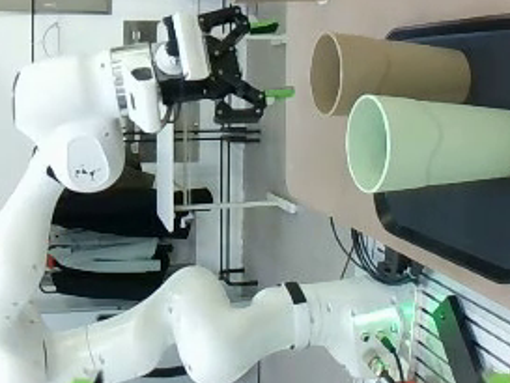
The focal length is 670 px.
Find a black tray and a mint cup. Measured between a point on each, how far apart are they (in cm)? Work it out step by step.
Black tray: at (481, 225), depth ≈ 68.3 cm
Mint cup: at (406, 142), depth ≈ 55.0 cm
Difference across the image ≈ 13.7 cm
Depth difference = 68.3 − 55.0 = 13.3 cm
Total distance = √(difference across the image² + depth difference²) = √(13.7² + 13.3²) = 19.1 cm
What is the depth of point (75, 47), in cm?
424.7
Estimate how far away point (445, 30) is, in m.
0.715
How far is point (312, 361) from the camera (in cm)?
365.5
